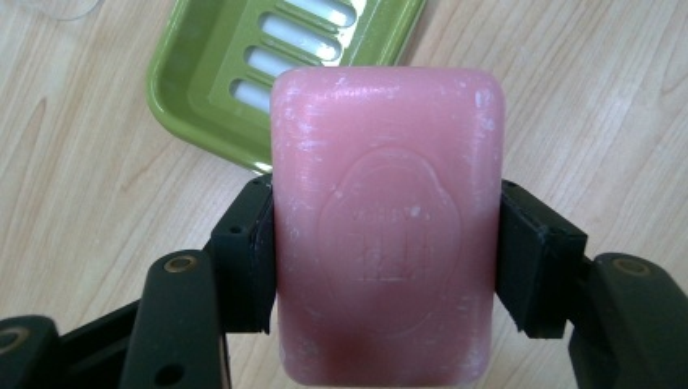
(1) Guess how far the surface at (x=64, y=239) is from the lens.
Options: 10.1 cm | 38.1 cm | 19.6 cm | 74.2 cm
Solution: 19.6 cm
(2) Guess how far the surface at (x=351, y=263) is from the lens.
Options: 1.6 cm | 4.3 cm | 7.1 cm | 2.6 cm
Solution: 7.1 cm
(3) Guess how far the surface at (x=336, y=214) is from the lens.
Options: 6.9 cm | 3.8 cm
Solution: 6.9 cm
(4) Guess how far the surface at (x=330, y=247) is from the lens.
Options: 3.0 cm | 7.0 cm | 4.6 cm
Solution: 7.0 cm
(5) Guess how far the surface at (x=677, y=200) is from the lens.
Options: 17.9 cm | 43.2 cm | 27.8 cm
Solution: 17.9 cm
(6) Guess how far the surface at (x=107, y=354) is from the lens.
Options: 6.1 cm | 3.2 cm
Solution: 6.1 cm
